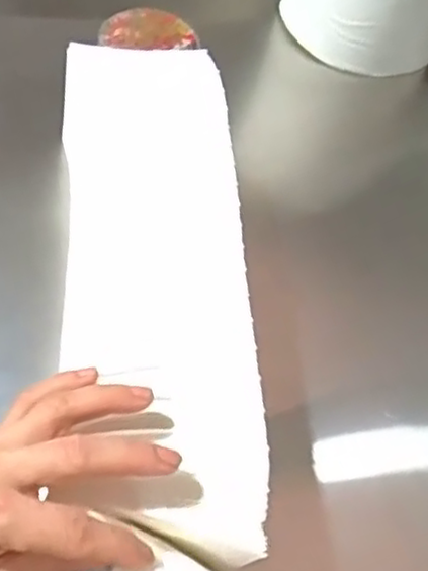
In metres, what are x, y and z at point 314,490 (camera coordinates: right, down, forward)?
(0.067, 0.139, 0.514)

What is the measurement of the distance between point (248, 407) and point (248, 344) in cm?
3.8

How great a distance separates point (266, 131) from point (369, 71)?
150mm

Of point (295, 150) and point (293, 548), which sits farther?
point (295, 150)

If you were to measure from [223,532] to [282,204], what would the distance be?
574 mm

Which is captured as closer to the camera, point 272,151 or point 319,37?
point 319,37

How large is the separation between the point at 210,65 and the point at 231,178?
0.114 metres

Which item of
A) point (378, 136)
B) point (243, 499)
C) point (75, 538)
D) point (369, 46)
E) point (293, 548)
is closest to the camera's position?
point (75, 538)

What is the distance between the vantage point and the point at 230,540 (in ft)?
1.194

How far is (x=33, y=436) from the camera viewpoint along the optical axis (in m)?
0.336

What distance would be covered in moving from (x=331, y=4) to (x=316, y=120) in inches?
5.45

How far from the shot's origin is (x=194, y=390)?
39.9 centimetres

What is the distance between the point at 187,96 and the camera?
52.1 centimetres

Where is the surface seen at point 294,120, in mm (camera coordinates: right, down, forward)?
(95, -196, 822)

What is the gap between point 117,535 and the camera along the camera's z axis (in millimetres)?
326

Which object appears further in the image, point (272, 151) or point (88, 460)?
point (272, 151)

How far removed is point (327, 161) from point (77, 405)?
0.573 metres

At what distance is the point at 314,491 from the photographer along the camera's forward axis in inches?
20.22

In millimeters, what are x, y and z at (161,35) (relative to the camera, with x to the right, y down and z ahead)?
(-45, -217, 581)

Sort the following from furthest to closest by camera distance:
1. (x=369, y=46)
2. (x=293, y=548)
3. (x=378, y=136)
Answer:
(x=378, y=136)
(x=369, y=46)
(x=293, y=548)

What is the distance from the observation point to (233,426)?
0.388 meters

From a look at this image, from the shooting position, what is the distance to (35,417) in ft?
1.116

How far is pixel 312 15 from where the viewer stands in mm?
741
